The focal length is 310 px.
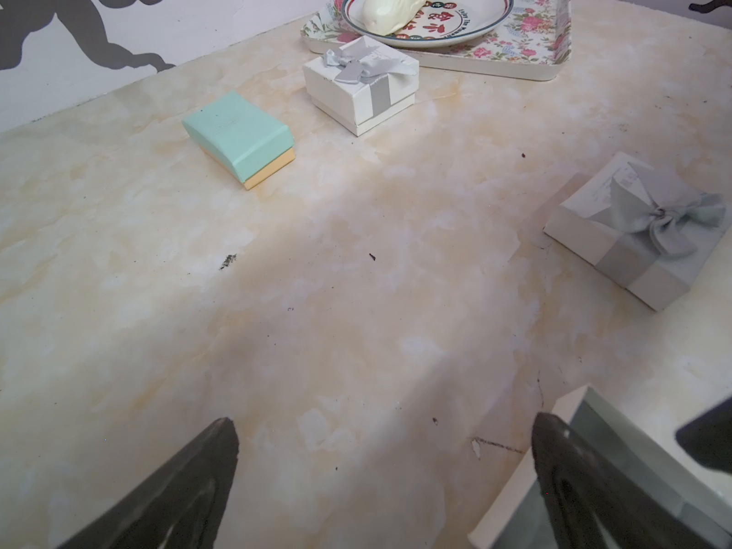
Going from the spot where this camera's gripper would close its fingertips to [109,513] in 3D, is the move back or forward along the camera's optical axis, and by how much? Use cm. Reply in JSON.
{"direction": "back", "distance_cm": 3.2}

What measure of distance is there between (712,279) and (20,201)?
499 mm

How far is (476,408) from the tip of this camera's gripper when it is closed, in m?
0.078

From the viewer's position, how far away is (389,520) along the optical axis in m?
0.136

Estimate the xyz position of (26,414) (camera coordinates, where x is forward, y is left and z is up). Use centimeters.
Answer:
(17.2, 17.6, -6.8)

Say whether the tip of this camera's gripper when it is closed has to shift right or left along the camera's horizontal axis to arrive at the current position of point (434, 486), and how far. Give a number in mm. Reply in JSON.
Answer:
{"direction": "right", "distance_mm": 26}

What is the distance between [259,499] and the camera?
144 millimetres

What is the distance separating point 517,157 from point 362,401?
214 mm

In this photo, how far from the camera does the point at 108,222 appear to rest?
23.9 centimetres

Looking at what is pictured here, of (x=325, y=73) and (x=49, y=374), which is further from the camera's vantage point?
(x=325, y=73)

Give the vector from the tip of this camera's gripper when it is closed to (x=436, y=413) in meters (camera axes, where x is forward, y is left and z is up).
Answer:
(0.058, -0.031, -0.018)

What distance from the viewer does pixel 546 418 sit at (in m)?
0.089

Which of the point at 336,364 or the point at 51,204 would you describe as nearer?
the point at 336,364

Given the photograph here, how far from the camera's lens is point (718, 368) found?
15.3cm

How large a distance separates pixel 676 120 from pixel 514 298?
24.6cm

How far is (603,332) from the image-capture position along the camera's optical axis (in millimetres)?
168

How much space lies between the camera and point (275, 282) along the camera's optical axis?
20.1cm

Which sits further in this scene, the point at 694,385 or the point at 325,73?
the point at 325,73

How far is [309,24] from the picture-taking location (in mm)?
362

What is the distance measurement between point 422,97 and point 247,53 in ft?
0.741

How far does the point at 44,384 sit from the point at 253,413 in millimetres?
119

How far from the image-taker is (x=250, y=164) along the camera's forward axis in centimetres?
23.2

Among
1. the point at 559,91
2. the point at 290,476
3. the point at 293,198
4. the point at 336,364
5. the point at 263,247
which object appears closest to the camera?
the point at 290,476

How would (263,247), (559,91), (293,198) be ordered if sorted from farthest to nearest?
(559,91) → (293,198) → (263,247)

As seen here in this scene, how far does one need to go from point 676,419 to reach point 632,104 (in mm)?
269

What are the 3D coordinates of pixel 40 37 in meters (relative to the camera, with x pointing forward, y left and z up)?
(0.314, 0.325, 0.222)

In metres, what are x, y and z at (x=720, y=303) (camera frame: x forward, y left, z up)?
(0.170, -0.208, -0.016)
